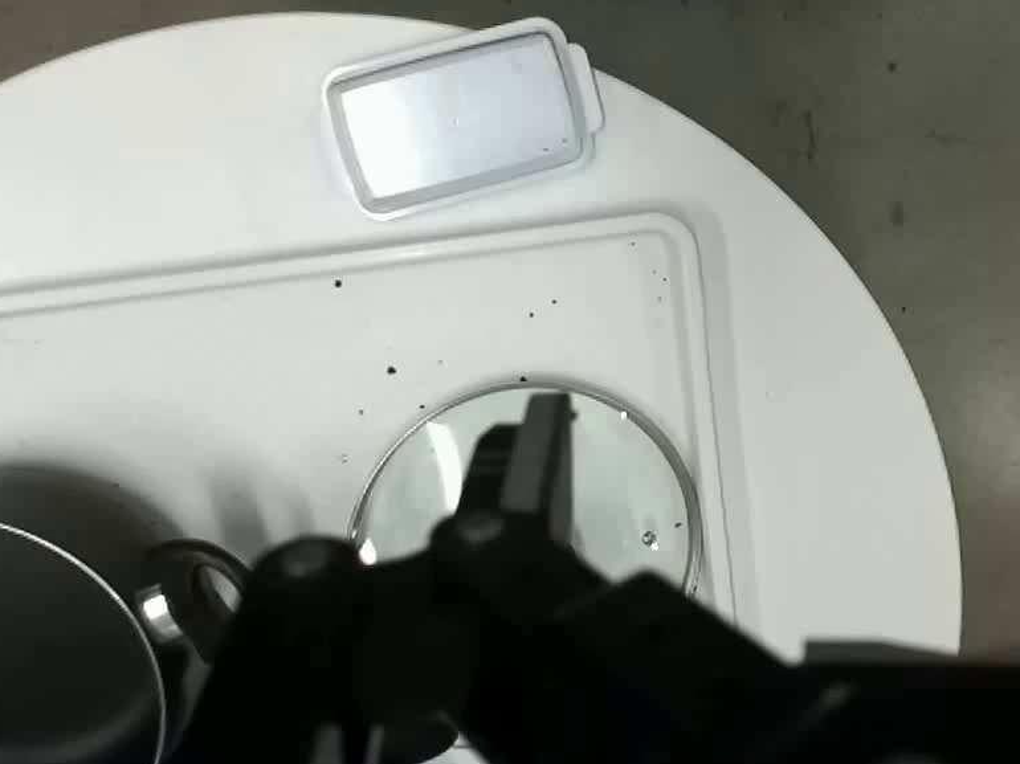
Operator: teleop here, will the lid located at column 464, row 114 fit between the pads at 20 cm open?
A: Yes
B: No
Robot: A
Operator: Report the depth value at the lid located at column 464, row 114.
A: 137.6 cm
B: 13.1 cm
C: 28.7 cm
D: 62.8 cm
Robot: D
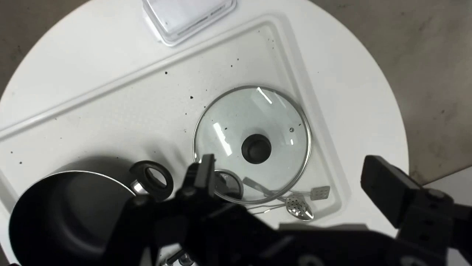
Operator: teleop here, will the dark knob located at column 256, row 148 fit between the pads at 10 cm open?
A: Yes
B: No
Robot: A
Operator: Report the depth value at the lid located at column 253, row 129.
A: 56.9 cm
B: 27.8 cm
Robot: A
